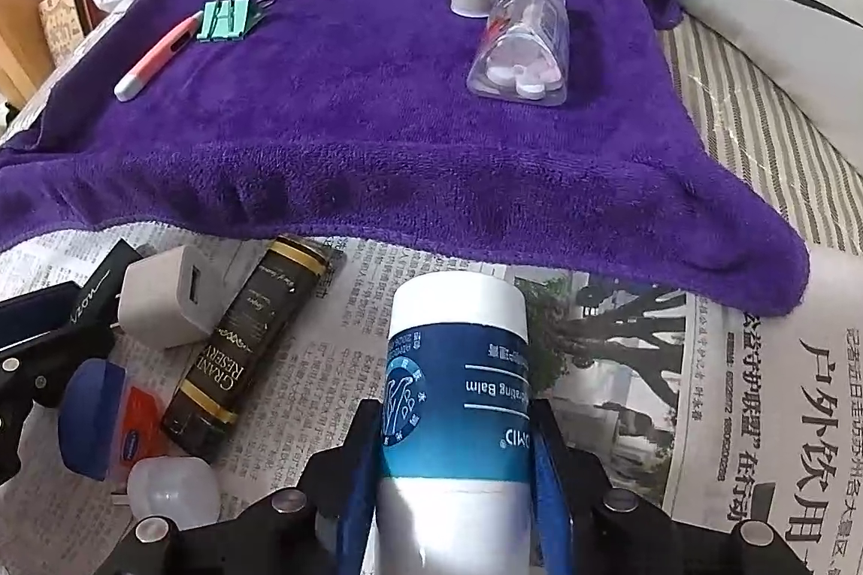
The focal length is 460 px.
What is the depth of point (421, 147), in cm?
12.2
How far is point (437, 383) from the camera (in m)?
0.10
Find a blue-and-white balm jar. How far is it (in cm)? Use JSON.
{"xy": [454, 491], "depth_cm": 8.6}
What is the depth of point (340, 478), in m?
0.08
